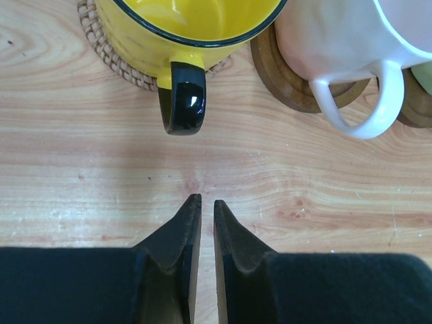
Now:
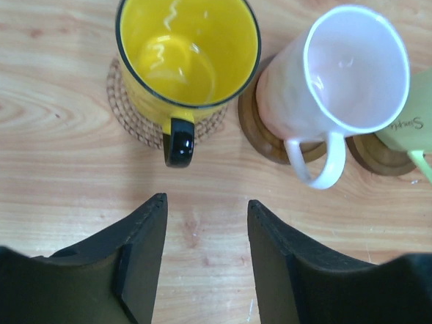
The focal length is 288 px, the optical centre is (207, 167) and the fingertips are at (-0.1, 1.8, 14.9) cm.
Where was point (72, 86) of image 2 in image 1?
[28, 0]
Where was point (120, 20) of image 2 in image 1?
out of view
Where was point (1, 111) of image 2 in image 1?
out of view
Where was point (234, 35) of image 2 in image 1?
out of view
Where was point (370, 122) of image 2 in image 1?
out of view
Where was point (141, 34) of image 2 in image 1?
out of view
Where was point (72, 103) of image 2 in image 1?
[30, 25]
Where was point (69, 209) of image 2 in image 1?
[37, 168]
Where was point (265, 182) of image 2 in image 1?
[282, 134]
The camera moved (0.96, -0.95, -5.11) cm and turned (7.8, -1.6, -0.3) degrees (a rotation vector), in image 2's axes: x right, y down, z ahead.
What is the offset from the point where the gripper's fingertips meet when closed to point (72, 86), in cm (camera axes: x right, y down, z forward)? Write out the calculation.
Same point in image 1: (28, 0)
Lens distortion: small
Without the rotation = (28, 0) rotated by (-7.8, 1.6, 0.3) degrees = (51, 50)
Disparity in y = 50 − 86 = -36 px
Pixels from centre = 50 − 167 = -117 px
Depth = (focal length × move down − pixels from centre × move ahead) ÷ disparity = (288 × (-0.95) − (-117) × (-5.11)) ÷ (-36) = (-273.6 − 597.87) ÷ (-36) = -871.47 ÷ (-36) = 24.2 cm
Right of the camera ≈ -11.5 cm
Down from the camera ≈ -6.9 cm
From the fingertips = (right, down, depth) − fingertips = (-11.5, -6.9, 24.2) − (-0.1, 1.8, 14.9) = (-11.4, -8.7, 9.3) cm
Is that point where the fingertips would close? no
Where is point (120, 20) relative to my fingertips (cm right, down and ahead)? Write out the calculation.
Same point in image 1: out of view, so can't triangulate
Estimated depth ≈ 15.9 cm
Right of the camera ≈ -4.9 cm
Down from the camera ≈ -8.3 cm
From the fingertips = (right, down, depth) − fingertips = (-4.9, -8.3, 15.9) − (-0.1, 1.8, 14.9) = (-4.8, -10.1, 1.0) cm
Is that point where the fingertips would close? no
